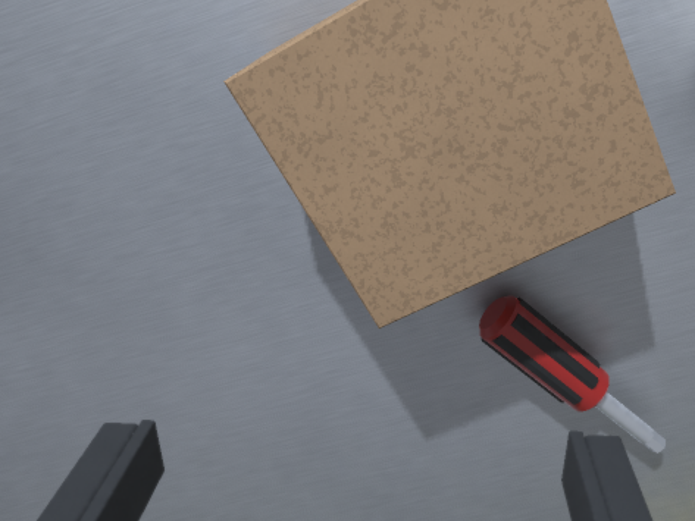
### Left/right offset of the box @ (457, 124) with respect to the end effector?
It comes to 20mm to the right.

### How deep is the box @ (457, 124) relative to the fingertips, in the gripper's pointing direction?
116mm in the pointing direction.

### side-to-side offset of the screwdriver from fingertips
About 70mm to the right.

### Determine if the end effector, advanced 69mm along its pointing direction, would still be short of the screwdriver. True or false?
true

